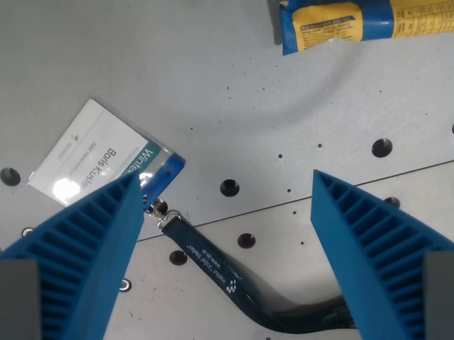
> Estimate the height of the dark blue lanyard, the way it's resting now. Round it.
About 2 centimetres.
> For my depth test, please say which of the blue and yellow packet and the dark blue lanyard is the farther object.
The dark blue lanyard.
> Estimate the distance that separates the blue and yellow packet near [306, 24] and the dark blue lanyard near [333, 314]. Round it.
About 29 centimetres.
